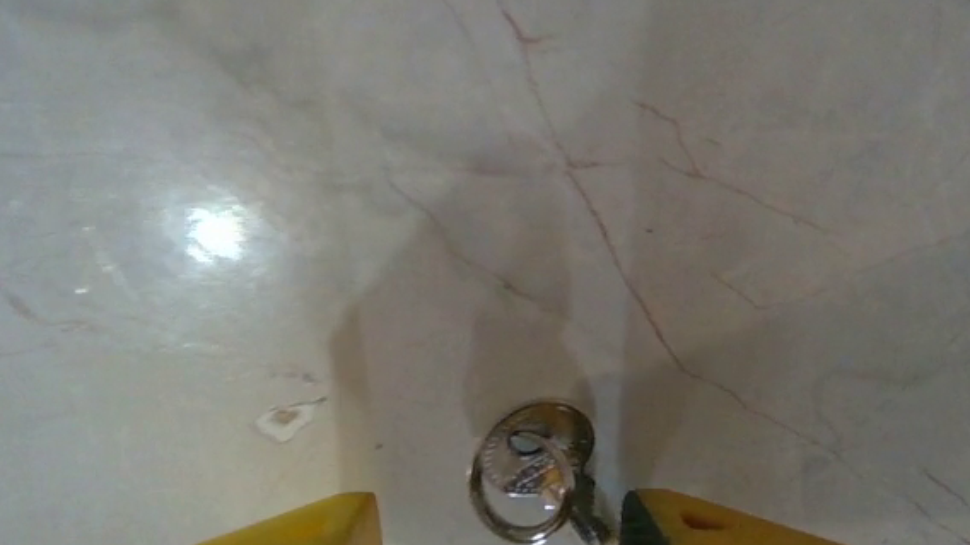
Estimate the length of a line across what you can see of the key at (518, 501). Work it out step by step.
Actual size ≈ 1.7 cm
Endpoints: (476, 510), (595, 486)
Apparent size = √((595 − 476)² + (510 − 486)²) = 121 px
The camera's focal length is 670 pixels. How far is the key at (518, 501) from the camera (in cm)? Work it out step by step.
Distance from the camera = focal length × actual size ÷ apparent size = 670 × 1.7 ÷ 121 = 9.4 cm
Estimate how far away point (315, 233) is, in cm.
8.2
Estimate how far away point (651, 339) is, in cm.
8.4
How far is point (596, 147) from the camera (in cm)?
7.6
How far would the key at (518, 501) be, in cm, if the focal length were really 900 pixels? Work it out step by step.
Distance from the camera = focal length × actual size ÷ apparent size = 900 × 1.7 ÷ 121 = 12.6 cm
